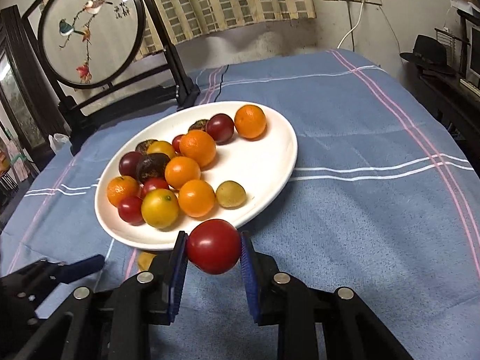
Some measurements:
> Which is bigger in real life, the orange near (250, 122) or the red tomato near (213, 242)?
orange
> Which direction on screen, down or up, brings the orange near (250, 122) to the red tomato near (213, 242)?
down
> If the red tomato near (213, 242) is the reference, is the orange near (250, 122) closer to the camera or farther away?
farther
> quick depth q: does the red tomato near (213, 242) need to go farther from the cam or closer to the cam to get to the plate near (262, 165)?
farther
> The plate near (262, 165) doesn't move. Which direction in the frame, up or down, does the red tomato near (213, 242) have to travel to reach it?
up
